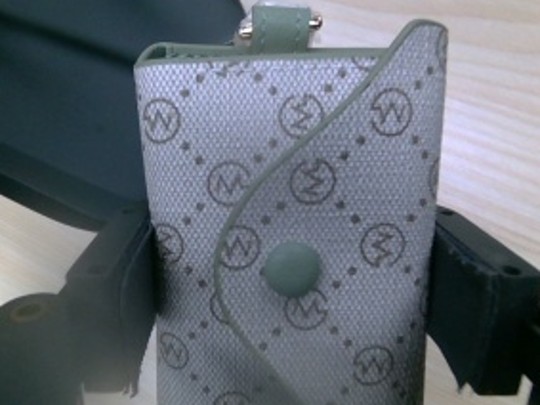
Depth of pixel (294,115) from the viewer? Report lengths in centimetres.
7.3 cm

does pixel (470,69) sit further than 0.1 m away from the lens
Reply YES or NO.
YES

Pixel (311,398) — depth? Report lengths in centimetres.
8.3 cm

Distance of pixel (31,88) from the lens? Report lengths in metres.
0.235 m

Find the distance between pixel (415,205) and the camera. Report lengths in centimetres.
7.7 cm

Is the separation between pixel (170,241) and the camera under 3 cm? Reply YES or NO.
NO

